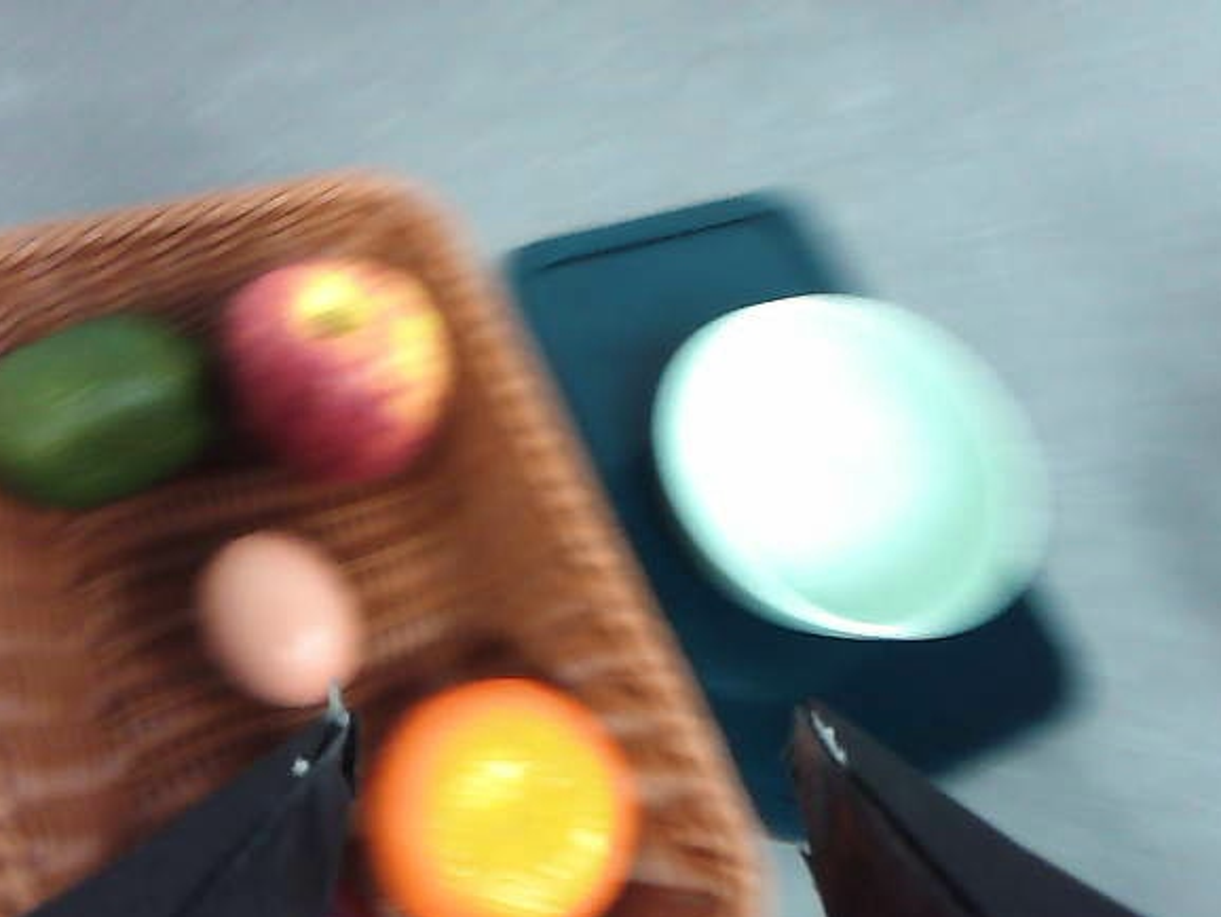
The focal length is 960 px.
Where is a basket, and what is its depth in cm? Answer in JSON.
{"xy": [579, 571], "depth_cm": 32.1}
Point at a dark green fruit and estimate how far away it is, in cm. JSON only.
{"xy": [85, 408], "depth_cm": 30.1}
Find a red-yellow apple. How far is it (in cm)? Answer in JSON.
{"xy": [336, 364], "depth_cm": 30.5}
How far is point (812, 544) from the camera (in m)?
0.409
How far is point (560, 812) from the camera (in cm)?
27.6
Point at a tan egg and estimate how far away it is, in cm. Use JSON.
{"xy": [275, 615], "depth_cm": 30.2}
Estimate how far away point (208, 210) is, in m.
0.337
